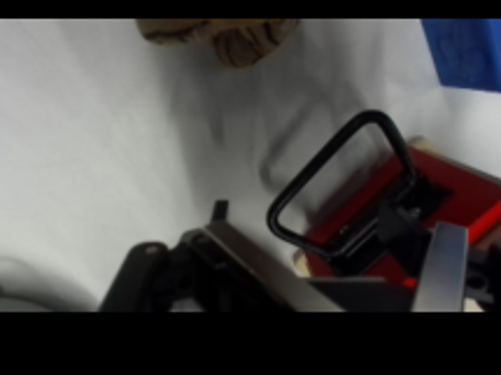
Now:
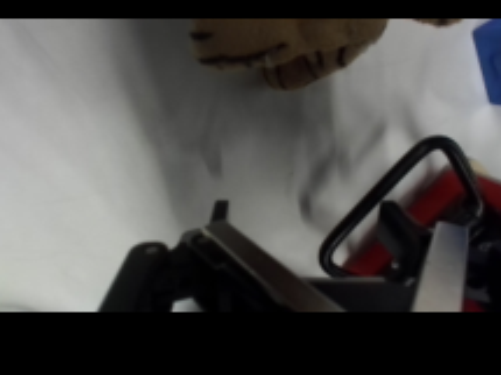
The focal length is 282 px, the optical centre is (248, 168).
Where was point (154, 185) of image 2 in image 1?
[127, 153]
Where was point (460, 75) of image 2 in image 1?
[409, 57]
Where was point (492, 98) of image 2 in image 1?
[443, 81]
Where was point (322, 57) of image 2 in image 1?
[254, 33]
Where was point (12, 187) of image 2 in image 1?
[3, 151]
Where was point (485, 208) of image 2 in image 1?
[418, 178]
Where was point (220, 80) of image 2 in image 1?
[182, 59]
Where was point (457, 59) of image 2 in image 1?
[406, 42]
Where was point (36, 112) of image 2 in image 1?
[21, 85]
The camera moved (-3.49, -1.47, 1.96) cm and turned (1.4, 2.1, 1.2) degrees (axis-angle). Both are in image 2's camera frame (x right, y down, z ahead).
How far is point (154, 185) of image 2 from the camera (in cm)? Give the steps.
Match in image 1: (127, 153)
Lens distortion: small
Without the rotation = (127, 153) rotated by (-1.4, -2.1, -1.2) degrees = (114, 162)
Shift in x = 114 - 154 = -40 px
Pixels from centre = 114 - 248 = -134 px
Depth = (focal length * move right - pixels from centre * move ahead) / shift = (282 * (-3.49) - (-134) * 1.96) / (-40) = (-984.18 - (-262.64)) / (-40) = -721.54 / (-40) = 18.0 cm
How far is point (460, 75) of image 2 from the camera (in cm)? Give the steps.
Match in image 1: (409, 57)
Lens distortion: small
Without the rotation = (409, 57) rotated by (-1.4, -2.1, -1.2) degrees = (392, 64)
Shift in x = 392 - 460 = -68 px
Pixels from centre = 392 - 248 = 144 px
Depth = (focal length * move right - pixels from centre * move ahead) / shift = (282 * (-3.49) - 144 * 1.96) / (-68) = (-984.18 - 282.24) / (-68) = -1266.42 / (-68) = 18.6 cm
